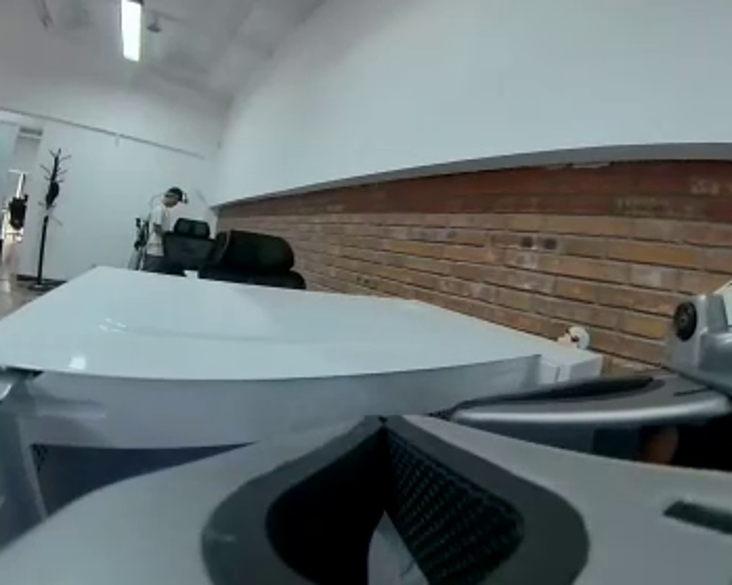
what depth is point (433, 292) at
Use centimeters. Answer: 116 centimeters
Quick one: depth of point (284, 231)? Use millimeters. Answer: 2248 millimeters
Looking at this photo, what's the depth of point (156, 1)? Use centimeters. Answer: 184 centimeters
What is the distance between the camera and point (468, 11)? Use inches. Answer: 35 inches
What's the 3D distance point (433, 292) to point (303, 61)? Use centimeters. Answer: 212 centimeters
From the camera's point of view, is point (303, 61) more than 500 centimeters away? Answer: Nope
